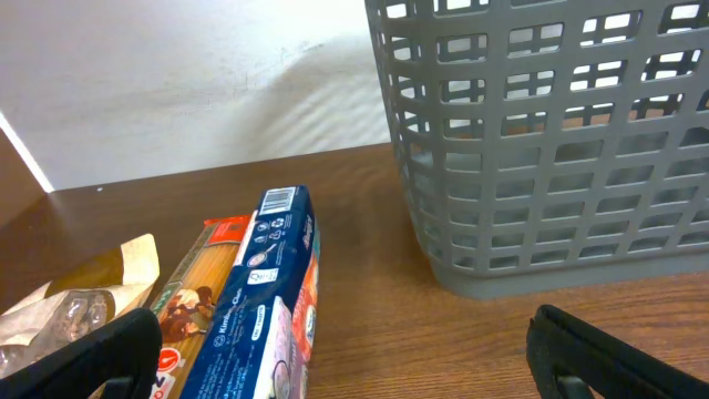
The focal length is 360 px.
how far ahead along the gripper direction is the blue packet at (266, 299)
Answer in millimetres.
about 114 millimetres

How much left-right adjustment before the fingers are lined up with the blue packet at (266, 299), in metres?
left: 0.06 metres

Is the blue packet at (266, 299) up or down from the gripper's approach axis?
down

